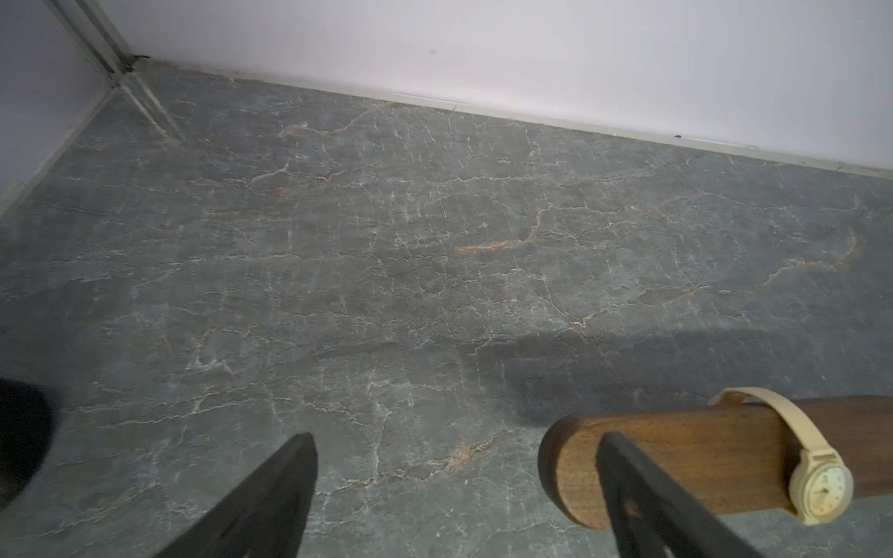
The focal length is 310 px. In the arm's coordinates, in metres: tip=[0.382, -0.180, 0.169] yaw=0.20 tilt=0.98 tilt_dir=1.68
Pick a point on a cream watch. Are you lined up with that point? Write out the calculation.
Cream watch: at (820, 487)
Where the gripper would land if lowered vertically: (422, 457)
Error right in the image ≈ 0.204 m
Error up in the image ≈ -0.014 m
Image right, in the arm's axes = (cos(yaw), sin(yaw)) = (cos(0.20), sin(0.20)) = (0.980, 0.199)
Image up, in the arm's axes = (-sin(yaw), cos(yaw)) = (-0.199, 0.980)
Move = error right × image right + error up × image up = 0.204 × (0.980, 0.199) + (-0.014) × (-0.199, 0.980) = (0.203, 0.027) m
Goal = tip + move = (0.382, -0.180) + (0.203, 0.027) = (0.585, -0.153) m
Length of the move = √(0.203² + 0.027²) = 0.205 m
Lined up (within 0.02 m)? 0.205 ≥ 0.02, so no
